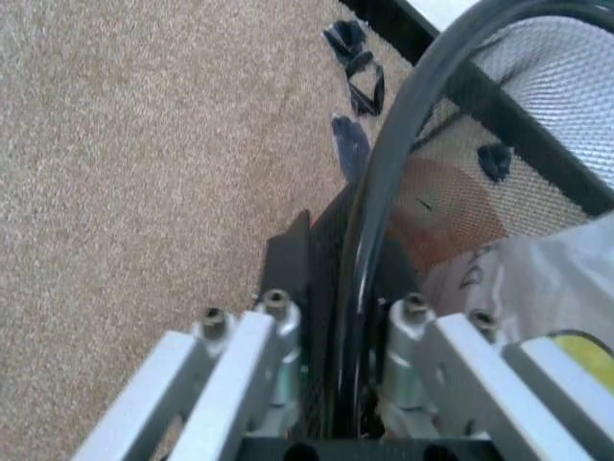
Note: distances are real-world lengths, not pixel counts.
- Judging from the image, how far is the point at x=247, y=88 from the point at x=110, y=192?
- approximately 16.1 cm
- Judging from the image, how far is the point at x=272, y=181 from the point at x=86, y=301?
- approximately 19.5 cm
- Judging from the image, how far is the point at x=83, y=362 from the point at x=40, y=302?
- approximately 5.3 cm
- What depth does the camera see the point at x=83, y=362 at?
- approximately 26.7 cm
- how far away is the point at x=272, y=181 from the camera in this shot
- approximately 34.5 cm
